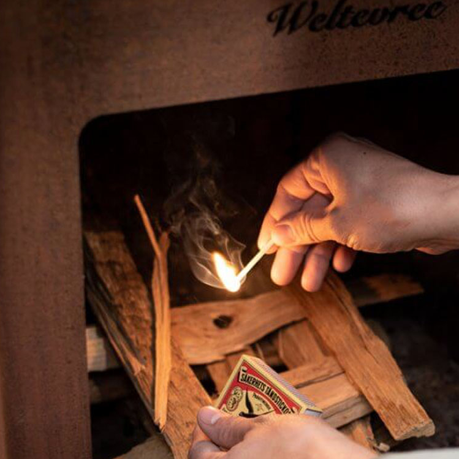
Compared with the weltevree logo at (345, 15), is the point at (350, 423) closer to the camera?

no

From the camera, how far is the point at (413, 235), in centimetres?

The point at (413, 235) sits 115.7 cm from the camera.

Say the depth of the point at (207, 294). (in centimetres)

The point at (207, 294) appears at a camera distance of 134.8 cm.

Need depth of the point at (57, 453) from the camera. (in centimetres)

The camera sees the point at (57, 453) at a depth of 108.1 cm.

